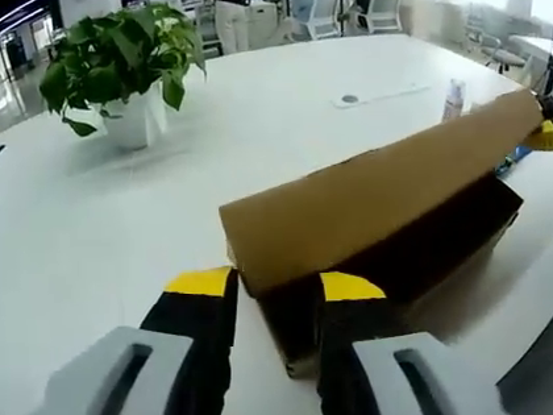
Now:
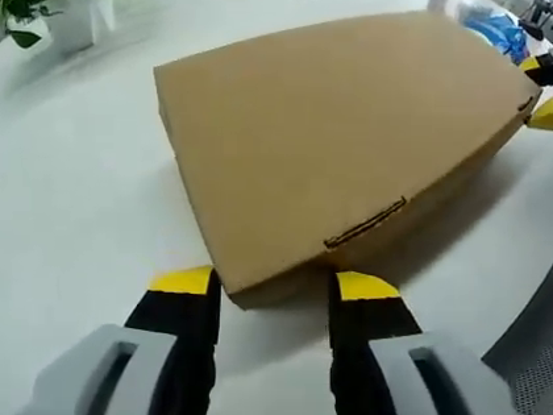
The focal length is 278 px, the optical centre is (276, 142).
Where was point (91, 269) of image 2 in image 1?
hidden
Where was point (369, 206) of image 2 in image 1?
hidden
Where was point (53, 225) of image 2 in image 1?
[125, 311]
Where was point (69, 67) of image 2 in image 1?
[125, 165]
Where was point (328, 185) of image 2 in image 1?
hidden
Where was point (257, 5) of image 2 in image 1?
[295, 120]
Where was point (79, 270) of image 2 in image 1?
hidden
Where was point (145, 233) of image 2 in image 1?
hidden
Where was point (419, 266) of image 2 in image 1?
hidden
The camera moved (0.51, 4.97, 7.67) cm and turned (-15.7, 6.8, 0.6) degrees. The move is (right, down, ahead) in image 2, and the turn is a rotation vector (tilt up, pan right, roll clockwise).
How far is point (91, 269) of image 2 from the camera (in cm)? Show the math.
Same point in image 1: hidden, so can't triangulate
Depth by eye ≈ 16.9 cm
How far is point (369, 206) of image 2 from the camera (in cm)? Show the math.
Same point in image 1: hidden, so can't triangulate
Depth by eye ≈ 10.7 cm
